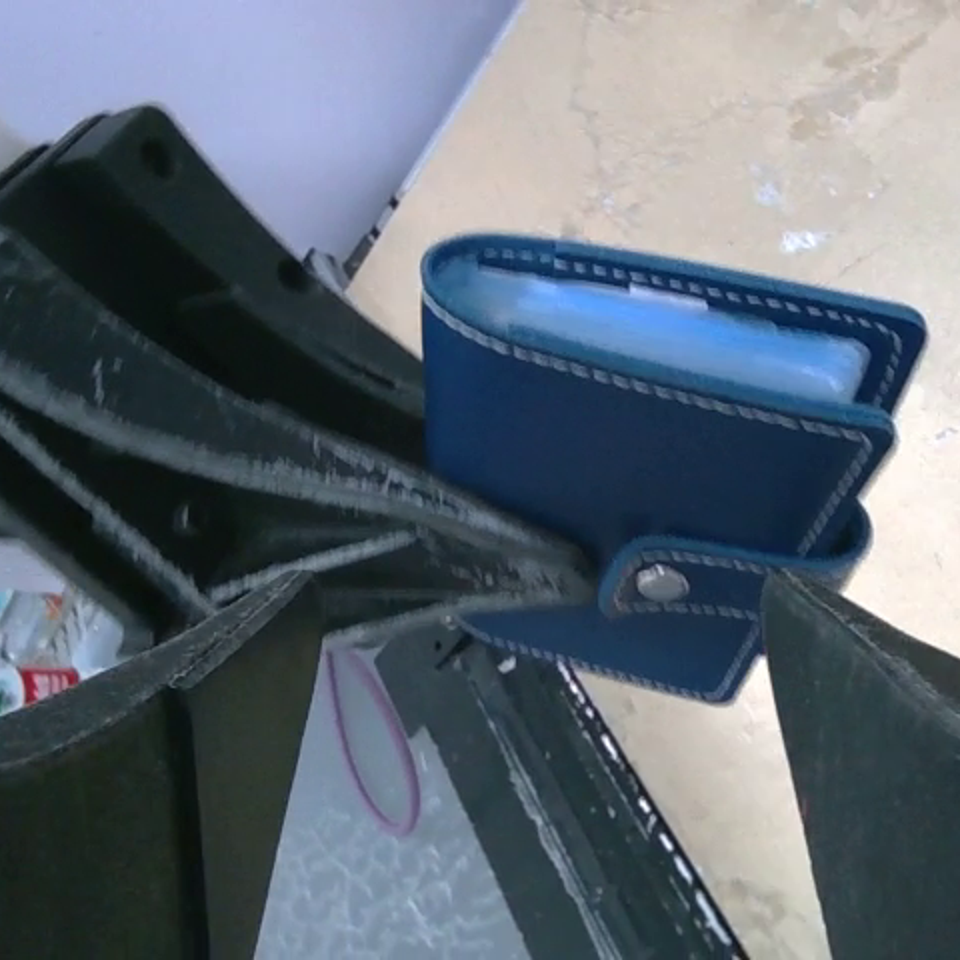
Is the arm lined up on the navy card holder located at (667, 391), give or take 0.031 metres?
No.
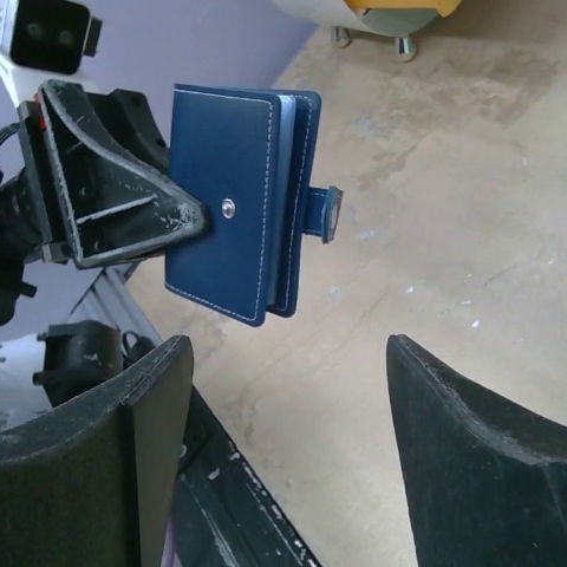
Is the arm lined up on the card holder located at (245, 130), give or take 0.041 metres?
Yes.
